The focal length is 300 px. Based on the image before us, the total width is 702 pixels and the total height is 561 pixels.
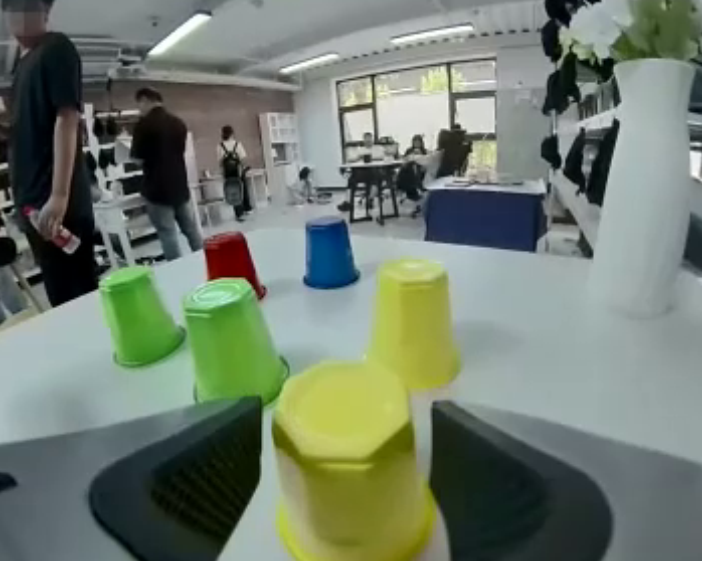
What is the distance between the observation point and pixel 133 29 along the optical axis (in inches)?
101.68

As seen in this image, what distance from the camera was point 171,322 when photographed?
0.264 meters

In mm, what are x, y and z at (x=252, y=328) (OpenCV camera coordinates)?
(-63, 31, 188)

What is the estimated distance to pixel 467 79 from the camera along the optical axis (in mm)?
4465

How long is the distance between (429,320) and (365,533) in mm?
126

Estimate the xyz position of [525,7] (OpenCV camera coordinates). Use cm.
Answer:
(238.8, -362.5, 281.5)

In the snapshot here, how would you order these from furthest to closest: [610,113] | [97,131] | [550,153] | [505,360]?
[97,131]
[550,153]
[610,113]
[505,360]

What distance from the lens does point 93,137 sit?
2.977m

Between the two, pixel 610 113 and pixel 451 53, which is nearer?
pixel 610 113

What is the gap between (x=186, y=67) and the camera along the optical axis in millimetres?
3983

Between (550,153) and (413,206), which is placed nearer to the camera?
(550,153)

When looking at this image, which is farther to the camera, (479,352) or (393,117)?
(393,117)

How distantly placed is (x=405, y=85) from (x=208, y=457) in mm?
6019

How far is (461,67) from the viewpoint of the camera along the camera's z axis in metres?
4.417

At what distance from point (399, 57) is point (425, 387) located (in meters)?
6.074

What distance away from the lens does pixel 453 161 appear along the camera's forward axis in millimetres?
3242

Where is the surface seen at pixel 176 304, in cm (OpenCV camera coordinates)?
(-21.9, 3.3, 35.0)

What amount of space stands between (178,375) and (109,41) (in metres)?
4.746

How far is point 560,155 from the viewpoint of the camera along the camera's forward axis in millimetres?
1919

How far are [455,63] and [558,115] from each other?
360.6cm

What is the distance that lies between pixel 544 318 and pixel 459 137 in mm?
3471

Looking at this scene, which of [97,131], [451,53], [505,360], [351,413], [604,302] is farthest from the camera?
[451,53]

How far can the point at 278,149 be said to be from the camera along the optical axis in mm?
5116
